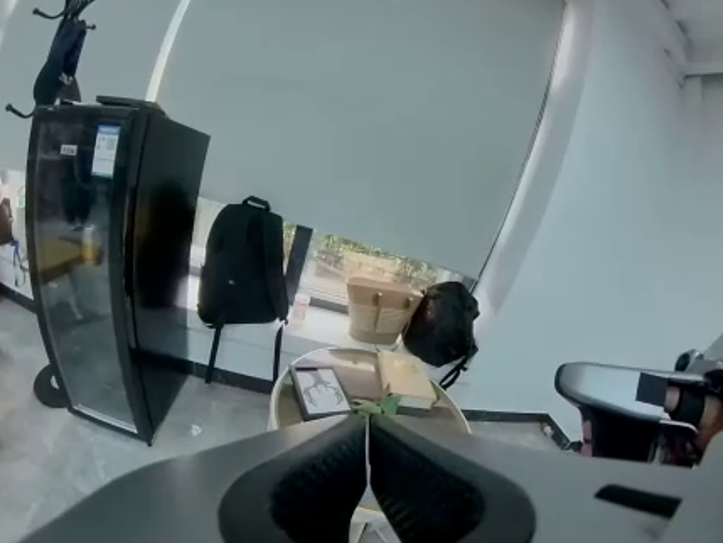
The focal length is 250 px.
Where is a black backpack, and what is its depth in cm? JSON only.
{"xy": [241, 282], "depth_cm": 95.3}
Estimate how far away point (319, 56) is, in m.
0.848
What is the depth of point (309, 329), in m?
1.135
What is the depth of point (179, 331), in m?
0.937
